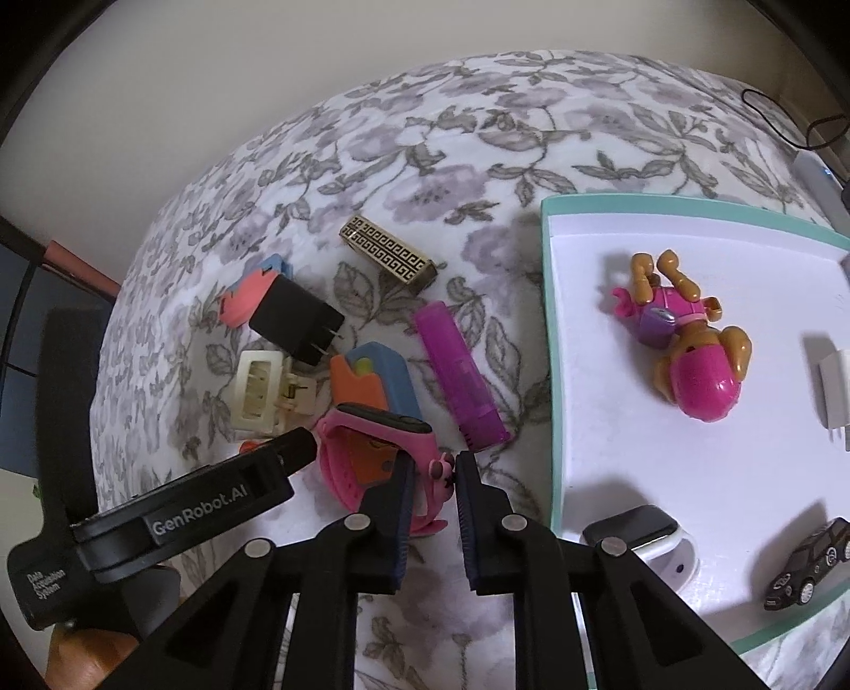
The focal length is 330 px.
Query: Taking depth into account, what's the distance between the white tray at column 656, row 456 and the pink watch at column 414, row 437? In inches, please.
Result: 4.4in
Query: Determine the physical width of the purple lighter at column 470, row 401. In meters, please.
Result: 0.020m
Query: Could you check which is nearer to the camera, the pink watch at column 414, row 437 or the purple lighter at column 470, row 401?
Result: the pink watch
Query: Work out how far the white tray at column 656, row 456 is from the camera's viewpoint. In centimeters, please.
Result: 12.2cm
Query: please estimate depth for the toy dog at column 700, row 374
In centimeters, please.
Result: 9.4cm
